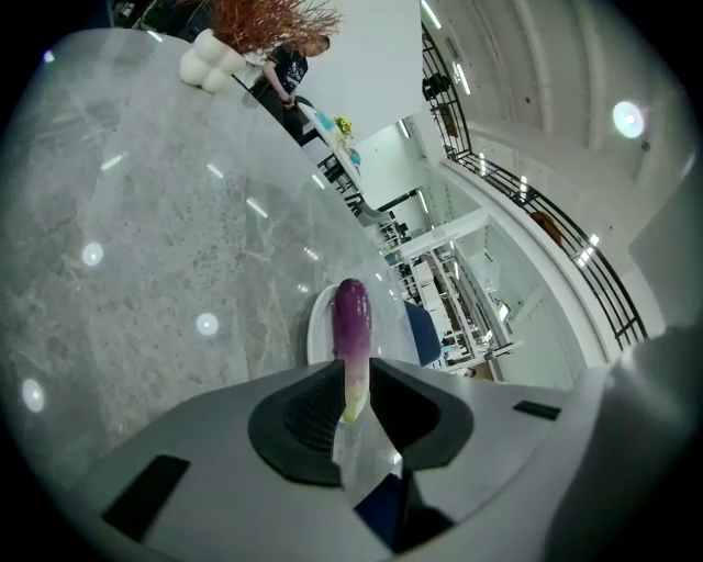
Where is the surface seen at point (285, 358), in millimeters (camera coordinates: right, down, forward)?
(-65, 74, 142)

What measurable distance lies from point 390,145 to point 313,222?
5810 mm

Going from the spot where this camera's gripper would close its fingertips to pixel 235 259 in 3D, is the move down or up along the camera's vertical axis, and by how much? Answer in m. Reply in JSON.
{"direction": "up", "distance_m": 0.072}

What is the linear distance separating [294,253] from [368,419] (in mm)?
262

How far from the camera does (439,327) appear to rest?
2341 millimetres

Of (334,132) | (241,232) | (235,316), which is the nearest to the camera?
(235,316)

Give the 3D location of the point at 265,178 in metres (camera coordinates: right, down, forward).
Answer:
(-0.133, -0.153, 0.210)

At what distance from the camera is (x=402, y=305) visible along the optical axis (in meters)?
0.717

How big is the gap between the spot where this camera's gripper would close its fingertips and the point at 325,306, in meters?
0.121

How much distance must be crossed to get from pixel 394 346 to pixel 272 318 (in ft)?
1.180

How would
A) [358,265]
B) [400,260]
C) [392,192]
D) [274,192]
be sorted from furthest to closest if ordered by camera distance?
[392,192], [400,260], [358,265], [274,192]

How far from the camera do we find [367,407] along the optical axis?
0.699ft

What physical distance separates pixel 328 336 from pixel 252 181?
23.2cm

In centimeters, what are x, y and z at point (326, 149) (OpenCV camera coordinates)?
(-40.9, -197.3, 212.2)

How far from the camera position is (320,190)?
1.267 ft

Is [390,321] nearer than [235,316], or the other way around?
[235,316]

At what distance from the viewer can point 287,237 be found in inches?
8.36

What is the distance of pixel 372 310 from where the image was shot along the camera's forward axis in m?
0.380

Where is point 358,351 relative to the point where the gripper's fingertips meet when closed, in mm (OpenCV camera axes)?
(-2, 30, 74)

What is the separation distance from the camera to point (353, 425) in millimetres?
173

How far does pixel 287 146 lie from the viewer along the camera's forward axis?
312 millimetres

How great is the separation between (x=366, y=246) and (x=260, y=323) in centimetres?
45.9

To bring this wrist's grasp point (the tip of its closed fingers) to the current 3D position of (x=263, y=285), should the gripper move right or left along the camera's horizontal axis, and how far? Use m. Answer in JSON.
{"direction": "left", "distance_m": 0.098}

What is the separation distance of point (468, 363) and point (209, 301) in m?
2.411

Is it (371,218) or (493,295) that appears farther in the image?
(493,295)

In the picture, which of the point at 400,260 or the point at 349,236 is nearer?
the point at 349,236

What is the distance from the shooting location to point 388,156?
454.6 cm
